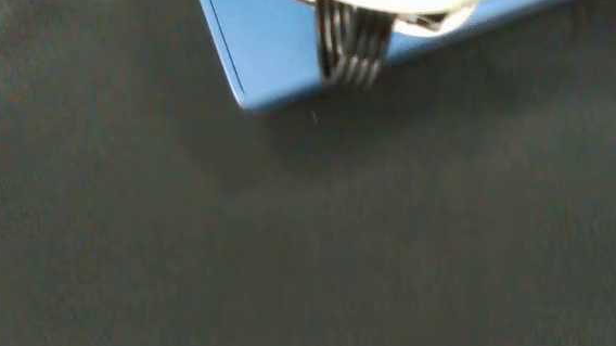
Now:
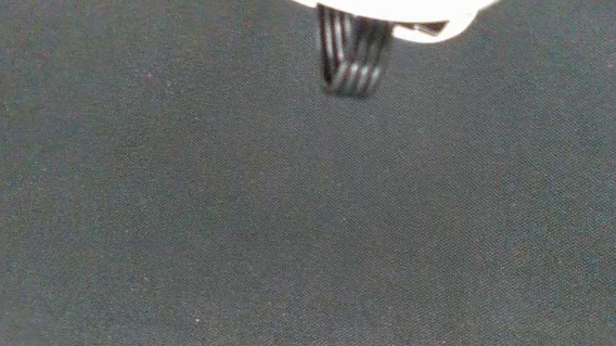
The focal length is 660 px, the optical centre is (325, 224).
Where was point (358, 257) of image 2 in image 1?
out of view
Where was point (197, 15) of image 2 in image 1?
[228, 212]
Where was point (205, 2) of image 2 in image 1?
[234, 201]
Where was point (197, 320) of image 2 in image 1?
out of view
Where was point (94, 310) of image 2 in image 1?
out of view
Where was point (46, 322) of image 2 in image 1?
out of view
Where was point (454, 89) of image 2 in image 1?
[455, 259]
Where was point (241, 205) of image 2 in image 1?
out of view
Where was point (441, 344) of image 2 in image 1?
out of view
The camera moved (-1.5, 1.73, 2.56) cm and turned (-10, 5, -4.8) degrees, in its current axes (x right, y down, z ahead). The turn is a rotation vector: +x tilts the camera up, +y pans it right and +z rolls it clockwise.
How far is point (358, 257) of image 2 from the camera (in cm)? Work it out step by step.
Match in image 1: out of view, so can't triangulate
Estimated depth: about 20.8 cm
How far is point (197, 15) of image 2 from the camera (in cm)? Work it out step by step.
Match in image 1: (228, 212)
Lens distortion: small
Corrected for the turn = (228, 212) rotated by (10, -5, 4.8) degrees = (172, 83)
Shift in y = 83 - 15 = 68 px
Pixels from centre = 83 - 224 = -141 px
Depth = (focal length * move down - pixels from centre * move ahead) / shift = (660 * 1.73 - (-141) * 2.56) / 68 = (1141.8 - (-360.96)) / 68 = 1502.76 / 68 = 22.1 cm
